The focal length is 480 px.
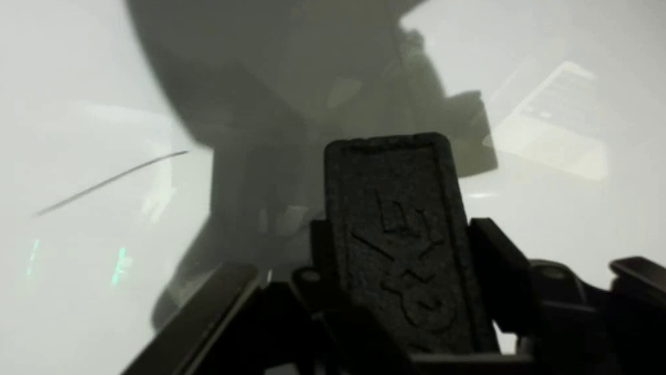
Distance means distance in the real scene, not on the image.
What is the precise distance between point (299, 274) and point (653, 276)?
0.088 meters

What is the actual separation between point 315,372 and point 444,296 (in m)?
0.053

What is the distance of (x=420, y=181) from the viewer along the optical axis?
168 mm

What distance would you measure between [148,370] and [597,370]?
80mm

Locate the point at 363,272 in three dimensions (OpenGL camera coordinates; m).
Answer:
(0.009, -0.026, -0.149)

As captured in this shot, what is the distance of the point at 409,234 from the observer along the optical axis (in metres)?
0.156

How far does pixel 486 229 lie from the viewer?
0.155 meters

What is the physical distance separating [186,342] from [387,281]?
6.9 centimetres

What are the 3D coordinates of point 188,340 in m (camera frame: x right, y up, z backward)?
(-0.029, -0.031, -0.096)

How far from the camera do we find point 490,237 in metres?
0.150

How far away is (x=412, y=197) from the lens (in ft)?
0.539

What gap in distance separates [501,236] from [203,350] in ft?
0.322

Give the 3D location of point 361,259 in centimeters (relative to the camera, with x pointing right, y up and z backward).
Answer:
(0.9, -2.3, -15.2)

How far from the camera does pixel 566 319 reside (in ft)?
0.328

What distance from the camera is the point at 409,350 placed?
0.450 ft

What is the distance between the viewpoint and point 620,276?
12.2cm

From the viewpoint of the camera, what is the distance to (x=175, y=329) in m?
0.099
